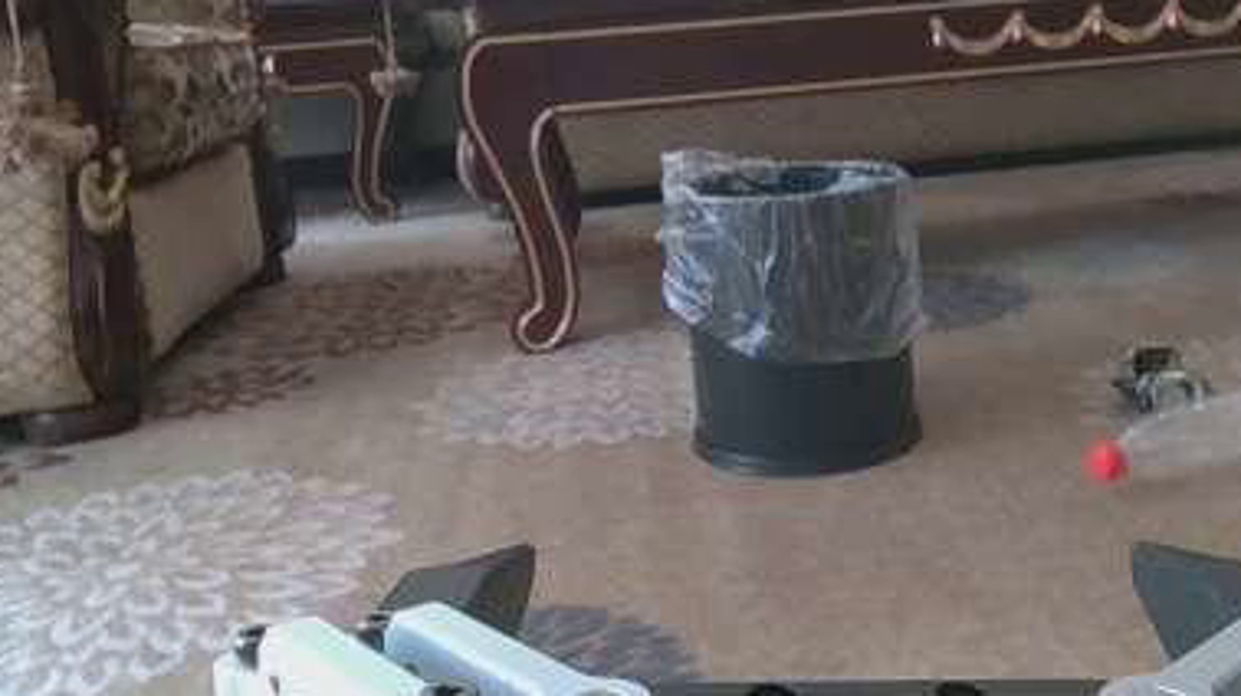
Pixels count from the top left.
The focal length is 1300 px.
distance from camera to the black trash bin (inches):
45
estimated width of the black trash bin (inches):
9
